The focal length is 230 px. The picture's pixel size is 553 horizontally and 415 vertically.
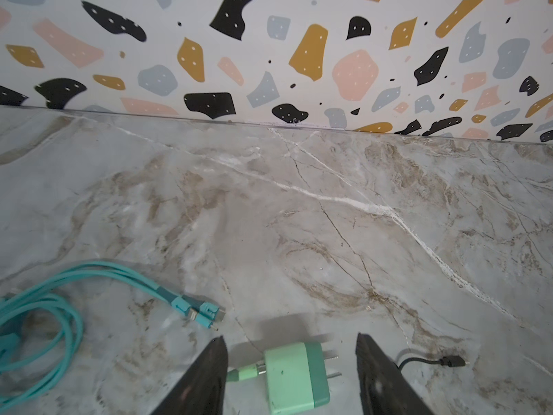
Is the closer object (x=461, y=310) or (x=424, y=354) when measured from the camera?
(x=424, y=354)

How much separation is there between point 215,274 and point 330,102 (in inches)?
9.64

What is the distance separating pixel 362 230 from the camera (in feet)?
0.84

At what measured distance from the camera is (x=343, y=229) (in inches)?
10.01

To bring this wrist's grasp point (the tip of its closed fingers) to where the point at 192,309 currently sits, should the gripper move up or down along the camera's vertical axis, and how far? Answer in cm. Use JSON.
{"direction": "down", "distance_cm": 2.5}

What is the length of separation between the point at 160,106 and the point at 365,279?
303 millimetres

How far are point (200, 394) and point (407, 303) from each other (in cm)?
23.1

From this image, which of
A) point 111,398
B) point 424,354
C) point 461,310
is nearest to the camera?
point 111,398

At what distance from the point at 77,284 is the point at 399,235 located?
1.028 ft

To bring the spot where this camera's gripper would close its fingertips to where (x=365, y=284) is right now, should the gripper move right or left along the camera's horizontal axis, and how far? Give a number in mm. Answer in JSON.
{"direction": "right", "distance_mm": 86}

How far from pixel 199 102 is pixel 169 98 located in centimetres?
3.3

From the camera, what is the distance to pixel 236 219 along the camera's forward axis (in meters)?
0.24

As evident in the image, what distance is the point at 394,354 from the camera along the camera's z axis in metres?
0.21

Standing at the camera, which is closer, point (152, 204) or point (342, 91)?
point (152, 204)

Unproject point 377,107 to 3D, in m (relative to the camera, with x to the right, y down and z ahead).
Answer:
(0.143, -0.130, 0.319)

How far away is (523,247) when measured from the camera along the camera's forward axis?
283 mm

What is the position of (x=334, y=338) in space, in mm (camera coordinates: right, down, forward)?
(54, 113, 207)

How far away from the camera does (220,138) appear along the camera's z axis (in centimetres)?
28.0

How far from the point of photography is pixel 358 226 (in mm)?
259

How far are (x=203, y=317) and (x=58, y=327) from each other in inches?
4.13

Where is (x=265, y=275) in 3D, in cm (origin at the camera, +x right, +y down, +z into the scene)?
(-0.9, 6.2, 22.2)

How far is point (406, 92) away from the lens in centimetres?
30.2

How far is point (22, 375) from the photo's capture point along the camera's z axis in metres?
0.17

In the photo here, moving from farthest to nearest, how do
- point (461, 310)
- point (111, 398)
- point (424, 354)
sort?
point (461, 310)
point (424, 354)
point (111, 398)

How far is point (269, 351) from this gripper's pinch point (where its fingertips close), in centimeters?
9.9

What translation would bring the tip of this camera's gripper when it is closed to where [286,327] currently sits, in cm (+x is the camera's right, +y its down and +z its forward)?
(0.2, 4.7, 11.2)

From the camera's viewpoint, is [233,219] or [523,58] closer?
[233,219]
